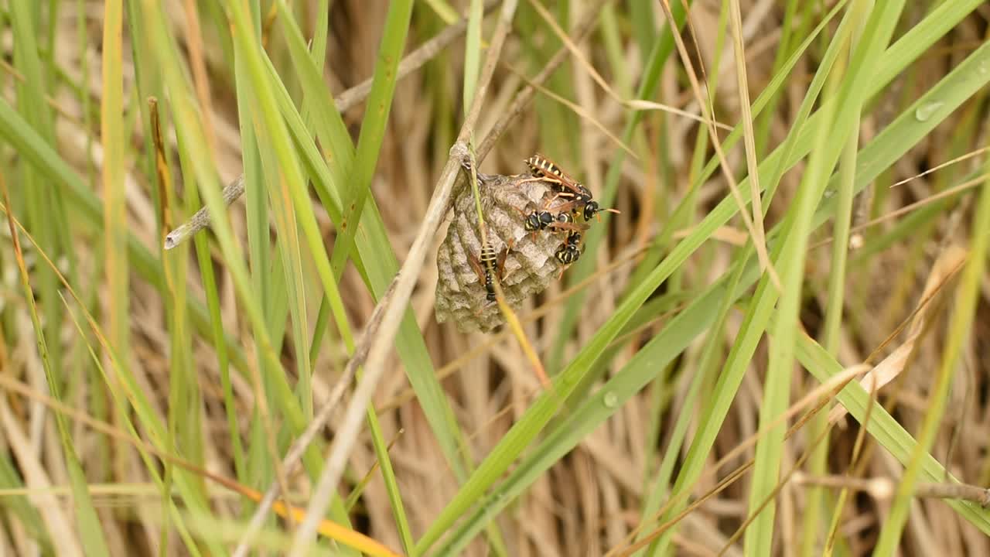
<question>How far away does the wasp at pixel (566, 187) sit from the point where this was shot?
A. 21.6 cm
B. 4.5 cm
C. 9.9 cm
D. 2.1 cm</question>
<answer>A</answer>
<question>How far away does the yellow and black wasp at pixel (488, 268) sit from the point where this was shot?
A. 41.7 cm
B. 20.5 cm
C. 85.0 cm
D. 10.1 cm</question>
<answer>B</answer>
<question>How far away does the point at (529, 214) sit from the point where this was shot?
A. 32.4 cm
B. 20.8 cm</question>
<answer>B</answer>
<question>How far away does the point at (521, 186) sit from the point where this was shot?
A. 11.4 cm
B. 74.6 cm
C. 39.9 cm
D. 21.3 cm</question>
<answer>D</answer>
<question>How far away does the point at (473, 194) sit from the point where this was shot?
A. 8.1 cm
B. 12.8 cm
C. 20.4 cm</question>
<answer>C</answer>
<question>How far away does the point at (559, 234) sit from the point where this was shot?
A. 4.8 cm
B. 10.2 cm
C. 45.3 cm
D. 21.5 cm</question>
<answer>D</answer>
